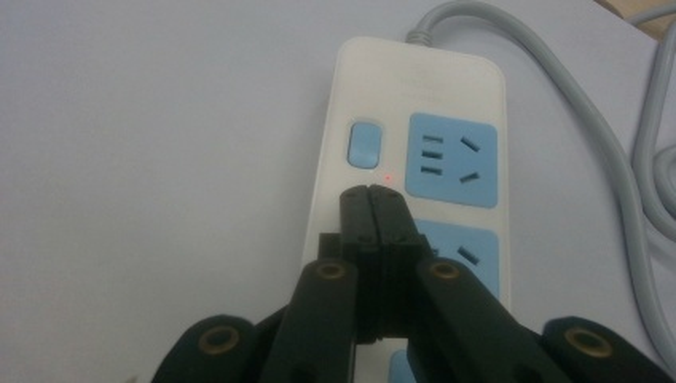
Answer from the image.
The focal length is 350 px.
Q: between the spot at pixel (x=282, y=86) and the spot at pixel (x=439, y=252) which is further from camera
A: It would be the spot at pixel (x=282, y=86).
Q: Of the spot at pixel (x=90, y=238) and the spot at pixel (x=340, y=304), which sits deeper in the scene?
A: The spot at pixel (x=90, y=238), I'd say.
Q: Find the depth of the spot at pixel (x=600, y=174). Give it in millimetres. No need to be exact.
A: Around 168 mm.
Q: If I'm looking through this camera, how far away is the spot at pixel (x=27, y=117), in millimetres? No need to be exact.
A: That's 152 mm.
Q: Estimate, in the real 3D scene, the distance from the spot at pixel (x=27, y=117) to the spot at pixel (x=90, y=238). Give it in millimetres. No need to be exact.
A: Around 65 mm, point to point.
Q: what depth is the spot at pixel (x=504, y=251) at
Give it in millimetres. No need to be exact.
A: Around 121 mm.
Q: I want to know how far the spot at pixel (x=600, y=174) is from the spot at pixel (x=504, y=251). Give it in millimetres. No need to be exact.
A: It's about 90 mm.
